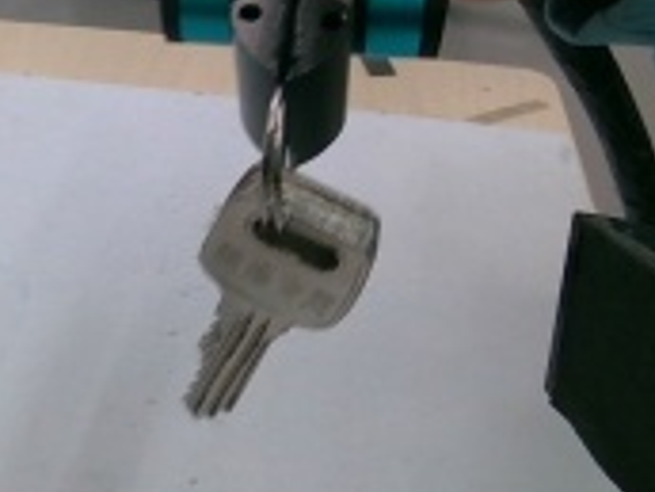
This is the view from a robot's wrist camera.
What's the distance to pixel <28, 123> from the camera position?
Pixel <28, 123> sits about 20.7 in away.
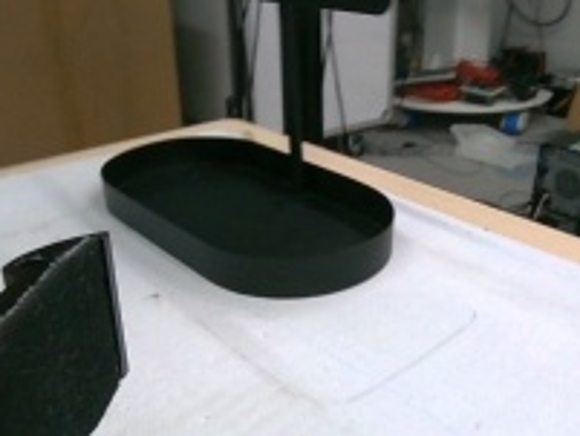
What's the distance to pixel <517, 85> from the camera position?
Pixel <517, 85> sits about 113.0 in away.
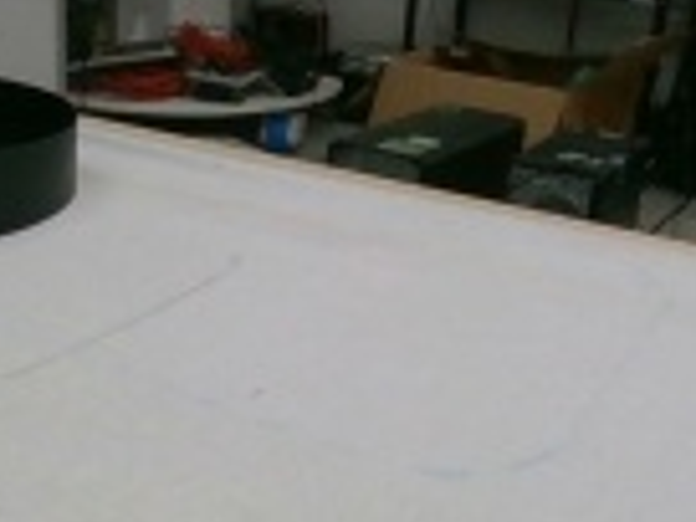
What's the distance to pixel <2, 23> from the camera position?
Pixel <2, 23> sits about 93.3 in away.
